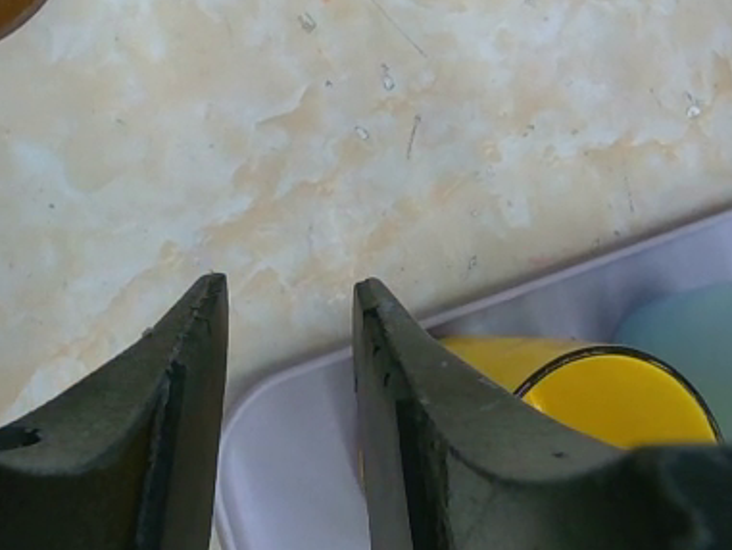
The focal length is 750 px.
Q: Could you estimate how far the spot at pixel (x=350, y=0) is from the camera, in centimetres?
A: 28.6
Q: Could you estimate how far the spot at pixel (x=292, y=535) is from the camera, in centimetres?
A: 27.1
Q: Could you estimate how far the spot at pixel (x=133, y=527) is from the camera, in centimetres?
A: 6.3
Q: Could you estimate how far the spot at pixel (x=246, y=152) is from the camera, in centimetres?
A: 26.8
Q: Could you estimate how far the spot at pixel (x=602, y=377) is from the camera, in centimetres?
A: 22.7
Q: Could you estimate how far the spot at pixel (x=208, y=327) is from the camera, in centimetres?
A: 11.6
